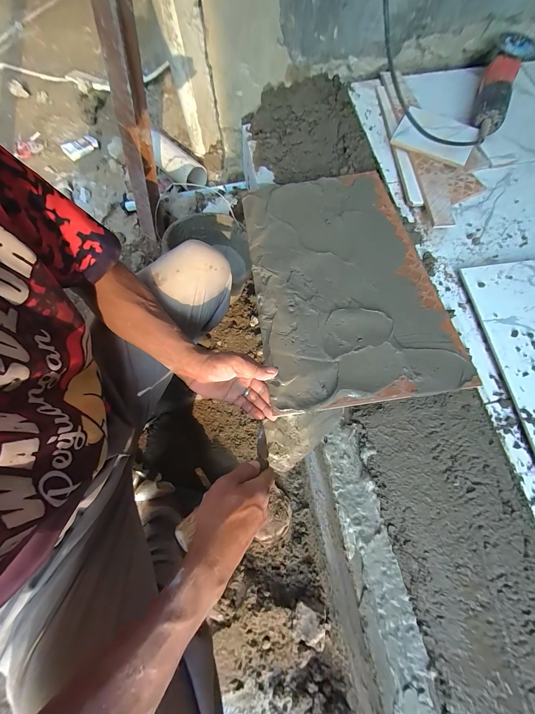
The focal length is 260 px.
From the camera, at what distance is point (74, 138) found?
0.964 m

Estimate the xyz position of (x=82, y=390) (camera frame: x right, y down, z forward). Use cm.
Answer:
(-22.9, 4.1, 32.0)

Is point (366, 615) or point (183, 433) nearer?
point (366, 615)

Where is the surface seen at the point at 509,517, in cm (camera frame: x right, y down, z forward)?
(37.5, 24.8, 40.1)

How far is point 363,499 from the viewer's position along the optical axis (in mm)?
408

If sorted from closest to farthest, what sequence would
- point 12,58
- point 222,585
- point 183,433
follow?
point 222,585 < point 183,433 < point 12,58

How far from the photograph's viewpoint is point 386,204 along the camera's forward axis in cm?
51.7

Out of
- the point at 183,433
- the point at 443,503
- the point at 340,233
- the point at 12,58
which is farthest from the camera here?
the point at 12,58

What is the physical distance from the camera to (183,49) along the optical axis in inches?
25.07

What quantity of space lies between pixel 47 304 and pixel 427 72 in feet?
3.564

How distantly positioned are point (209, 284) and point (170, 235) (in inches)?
12.98

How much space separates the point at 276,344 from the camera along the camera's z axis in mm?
409

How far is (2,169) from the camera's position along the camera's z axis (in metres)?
0.214

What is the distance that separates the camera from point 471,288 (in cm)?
49.2

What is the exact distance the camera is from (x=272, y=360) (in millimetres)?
401

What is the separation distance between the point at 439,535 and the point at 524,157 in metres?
0.867

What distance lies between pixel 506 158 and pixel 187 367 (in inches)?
34.42

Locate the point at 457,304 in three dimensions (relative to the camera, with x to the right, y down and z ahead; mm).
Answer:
(366, -101, 498)

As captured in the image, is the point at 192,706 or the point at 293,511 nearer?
the point at 192,706

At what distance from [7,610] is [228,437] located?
1.403ft

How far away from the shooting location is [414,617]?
14.41 inches

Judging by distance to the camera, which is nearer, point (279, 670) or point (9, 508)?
point (9, 508)

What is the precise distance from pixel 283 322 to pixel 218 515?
281mm
